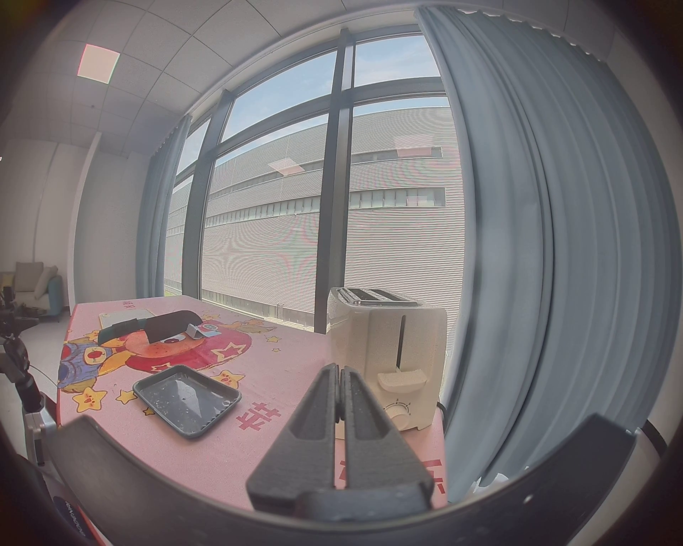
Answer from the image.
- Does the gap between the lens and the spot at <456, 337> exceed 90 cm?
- no
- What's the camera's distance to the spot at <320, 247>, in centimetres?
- roughly 82.9 cm
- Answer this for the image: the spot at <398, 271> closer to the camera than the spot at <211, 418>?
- no
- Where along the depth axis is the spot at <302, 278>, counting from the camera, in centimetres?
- roughly 97.5 cm
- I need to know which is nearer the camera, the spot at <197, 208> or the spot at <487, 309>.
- the spot at <487, 309>
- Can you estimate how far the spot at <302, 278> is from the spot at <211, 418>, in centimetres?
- roughly 83.2 cm
